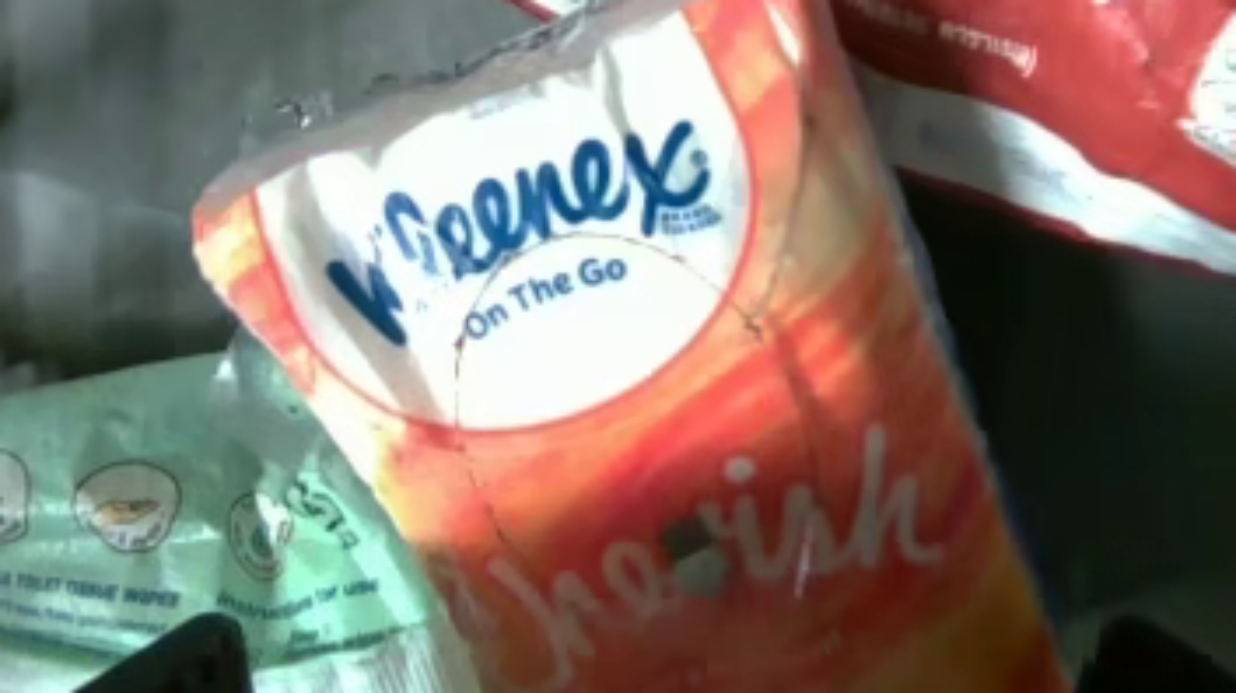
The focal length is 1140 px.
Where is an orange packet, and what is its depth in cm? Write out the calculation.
Location: (561, 271)
Opposite edges: (400, 521), (936, 324)
Size in pixels = sqrt((936 - 400)^2 + (521 - 324)^2) = 571 px
True size: about 4.5 cm
Distance = focal length * true size / size in pixels = 1140 * 4.5 / 571 = 9.0 cm
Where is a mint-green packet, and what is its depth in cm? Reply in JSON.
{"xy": [103, 505], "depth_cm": 13.6}
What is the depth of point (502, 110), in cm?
8.4
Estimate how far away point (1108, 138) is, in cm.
8.9
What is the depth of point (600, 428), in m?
0.087
